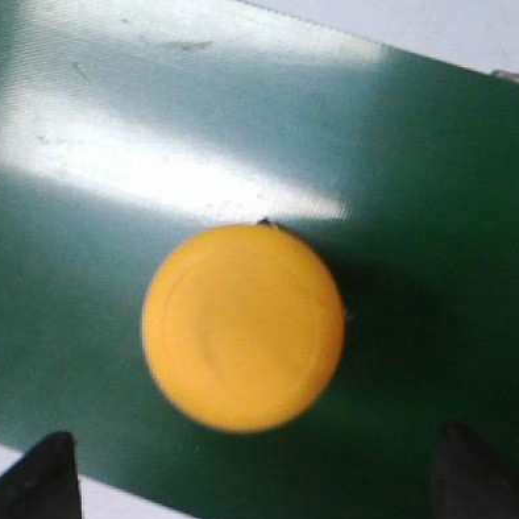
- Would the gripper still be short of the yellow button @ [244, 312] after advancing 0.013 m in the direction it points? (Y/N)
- Y
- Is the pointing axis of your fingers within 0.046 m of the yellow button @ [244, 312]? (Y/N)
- Y
